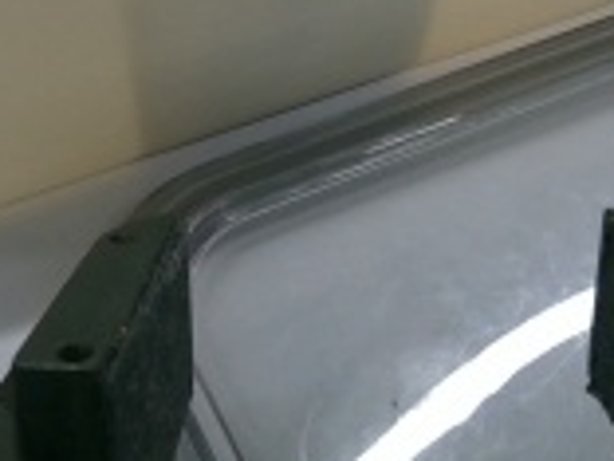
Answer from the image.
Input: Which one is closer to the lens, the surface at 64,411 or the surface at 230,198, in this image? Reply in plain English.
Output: The surface at 64,411, it seems.
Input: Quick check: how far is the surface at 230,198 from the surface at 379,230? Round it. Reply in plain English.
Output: Around 3 centimetres, point to point.
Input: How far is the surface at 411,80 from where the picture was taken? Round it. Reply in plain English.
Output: 17 centimetres or so.
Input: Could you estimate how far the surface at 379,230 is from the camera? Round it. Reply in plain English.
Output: Depth: 15 centimetres.
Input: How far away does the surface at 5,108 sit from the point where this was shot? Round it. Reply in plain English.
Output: I'd say 13 centimetres.
